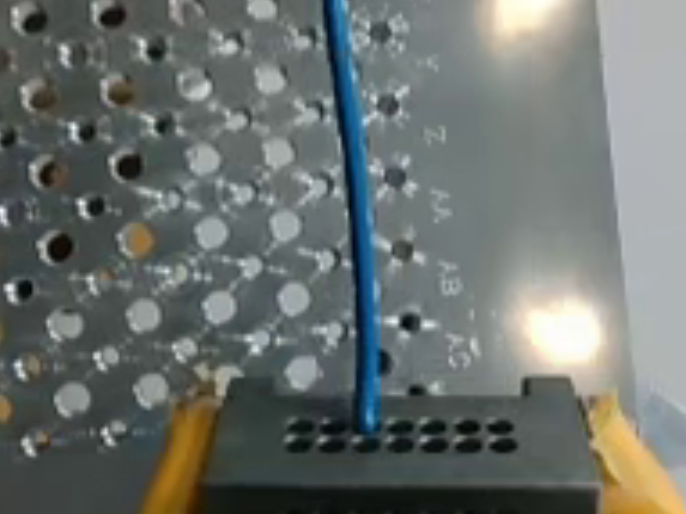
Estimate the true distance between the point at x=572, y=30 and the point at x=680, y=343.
0.099 m.
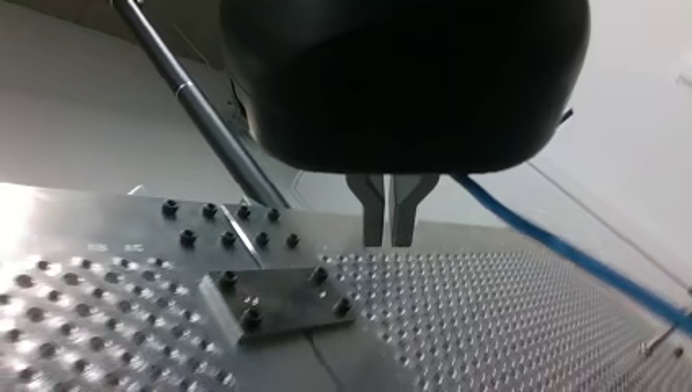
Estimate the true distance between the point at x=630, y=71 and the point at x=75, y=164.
1.574 m.
